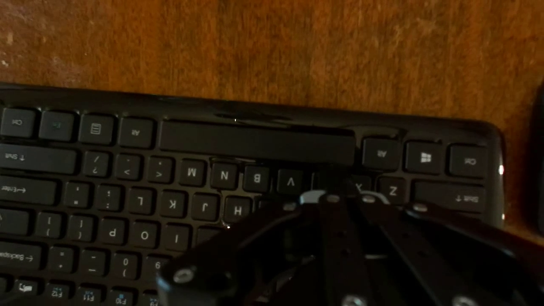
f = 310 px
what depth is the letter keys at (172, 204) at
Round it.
Approximately 0.18m.
